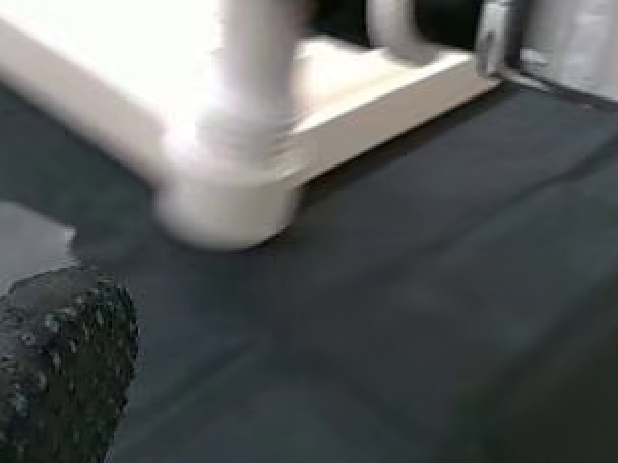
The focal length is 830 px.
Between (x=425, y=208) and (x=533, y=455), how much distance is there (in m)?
0.141

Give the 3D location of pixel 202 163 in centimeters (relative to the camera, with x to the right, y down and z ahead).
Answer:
(-4.0, -2.6, 31.5)

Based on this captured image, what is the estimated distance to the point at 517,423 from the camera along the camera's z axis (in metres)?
0.283

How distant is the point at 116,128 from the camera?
364mm

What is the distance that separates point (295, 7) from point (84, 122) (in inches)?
5.33

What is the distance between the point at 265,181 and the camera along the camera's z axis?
1.053ft

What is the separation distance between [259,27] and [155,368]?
122 millimetres

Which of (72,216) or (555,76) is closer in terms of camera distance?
(555,76)

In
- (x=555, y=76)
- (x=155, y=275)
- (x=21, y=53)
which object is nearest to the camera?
(x=555, y=76)

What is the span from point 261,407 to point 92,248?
0.311ft

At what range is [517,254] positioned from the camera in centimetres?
37.2

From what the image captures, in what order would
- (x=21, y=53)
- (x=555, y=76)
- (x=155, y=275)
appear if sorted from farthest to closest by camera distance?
(x=21, y=53) → (x=155, y=275) → (x=555, y=76)

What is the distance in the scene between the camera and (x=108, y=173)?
0.354 metres

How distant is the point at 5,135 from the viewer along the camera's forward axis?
1.186 ft

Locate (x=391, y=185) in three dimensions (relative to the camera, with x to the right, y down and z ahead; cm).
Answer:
(4.0, -2.2, 39.9)

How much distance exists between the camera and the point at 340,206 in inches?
14.74

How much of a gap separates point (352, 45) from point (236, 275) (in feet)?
0.316

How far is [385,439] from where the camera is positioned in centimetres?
26.3

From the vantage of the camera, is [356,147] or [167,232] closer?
[167,232]

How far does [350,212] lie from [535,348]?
10.3 cm

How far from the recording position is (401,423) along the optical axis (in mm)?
270

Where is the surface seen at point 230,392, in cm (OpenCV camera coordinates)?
(-2.5, 5.2, 26.5)
